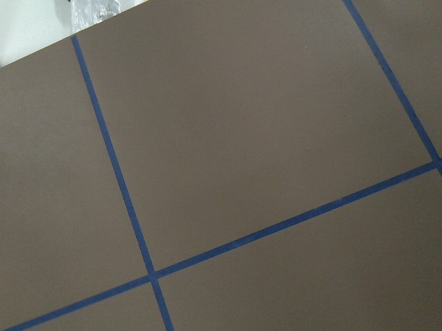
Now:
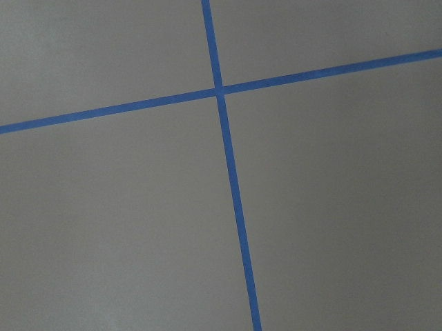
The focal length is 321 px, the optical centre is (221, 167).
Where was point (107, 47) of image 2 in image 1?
[52, 256]
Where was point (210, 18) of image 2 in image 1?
[135, 213]
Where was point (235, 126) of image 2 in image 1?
[172, 307]
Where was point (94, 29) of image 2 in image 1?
[39, 242]
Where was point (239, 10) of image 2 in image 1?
[157, 202]
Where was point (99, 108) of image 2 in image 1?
[51, 312]
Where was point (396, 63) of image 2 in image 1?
[300, 221]
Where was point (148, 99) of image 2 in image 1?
[92, 296]
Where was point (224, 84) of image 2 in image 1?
[155, 269]
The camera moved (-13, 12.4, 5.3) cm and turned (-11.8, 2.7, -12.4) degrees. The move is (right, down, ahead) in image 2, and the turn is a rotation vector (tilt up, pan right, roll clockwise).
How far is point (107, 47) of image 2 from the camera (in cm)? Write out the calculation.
In image 1: (52, 256)
Lens distortion: small
Corrected for the turn = (52, 256) rotated by (11.8, -2.7, 12.4) degrees = (28, 150)
Disparity in y = 150 - 47 = 103 px
Pixels from centre = 150 - 167 = -17 px
Depth = (focal length · move down - pixels from centre · move ahead) / disparity = (321 · 12.4 - (-17) · 5.3) / 103 = (3980.4 - (-90.1)) / 103 = 4070.5 / 103 = 39.5 cm
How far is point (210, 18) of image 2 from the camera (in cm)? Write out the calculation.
In image 1: (135, 213)
Lens distortion: small
Corrected for the turn = (135, 213) rotated by (11.8, -2.7, 12.4) degrees = (118, 126)
Disparity in y = 126 - 18 = 108 px
Pixels from centre = 126 - 167 = -41 px
Depth = (focal length · move down - pixels from centre · move ahead) / disparity = (321 · 12.4 - (-41) · 5.3) / 108 = (3980.4 - (-217.3)) / 108 = 4197.7 / 108 = 38.9 cm
